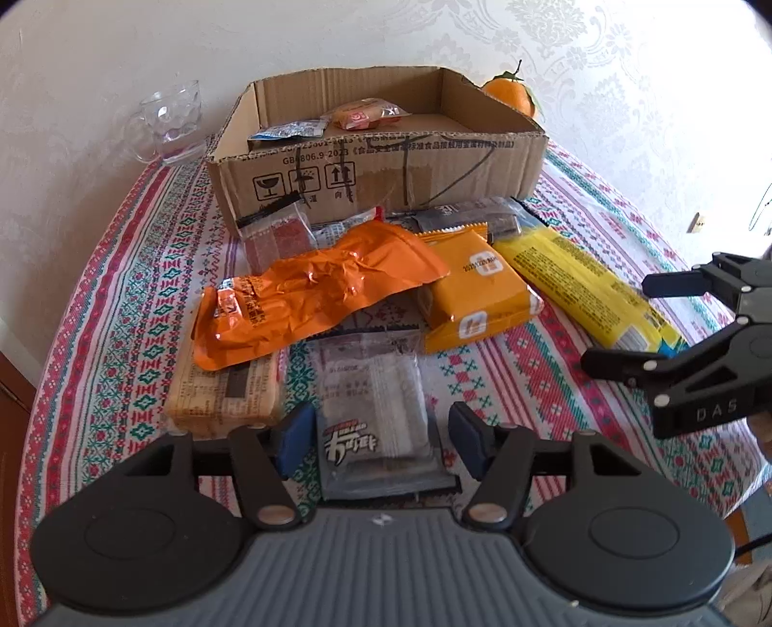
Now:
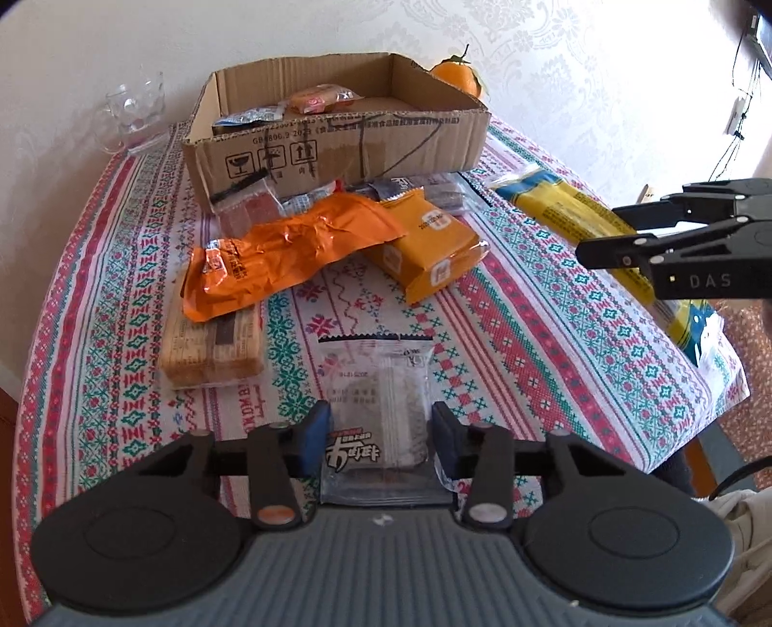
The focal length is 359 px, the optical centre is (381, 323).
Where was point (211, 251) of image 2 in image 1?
[223, 292]
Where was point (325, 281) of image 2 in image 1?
[356, 326]
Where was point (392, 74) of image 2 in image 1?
[441, 90]
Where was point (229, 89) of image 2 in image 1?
[269, 100]
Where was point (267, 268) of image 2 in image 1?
[288, 311]
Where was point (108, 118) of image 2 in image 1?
[142, 127]
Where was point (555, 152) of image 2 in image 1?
[609, 178]
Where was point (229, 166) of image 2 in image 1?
[257, 187]
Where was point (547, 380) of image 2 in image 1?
hidden
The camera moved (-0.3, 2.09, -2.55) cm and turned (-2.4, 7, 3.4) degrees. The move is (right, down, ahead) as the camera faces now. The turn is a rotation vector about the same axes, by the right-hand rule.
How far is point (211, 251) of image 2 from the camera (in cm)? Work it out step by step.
In image 1: (223, 292)
Lens distortion: too large to triangulate
Depth ≈ 16.6 cm
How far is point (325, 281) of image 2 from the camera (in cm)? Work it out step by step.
In image 1: (356, 326)
Lens distortion: small
Without the rotation = (356, 326) rotated by (2.4, -7, -3.4) degrees = (311, 314)
Shift in y = 314 − 281 = 33 px
Pixels from centre = 314 − 323 = -9 px
Depth = (focal length × move down − pixels from centre × move ahead) / shift = (359 × 2.09 − (-9) × (-2.55)) / 33 = (750.31 − 22.95) / 33 = 727.36 / 33 = 22.0 cm
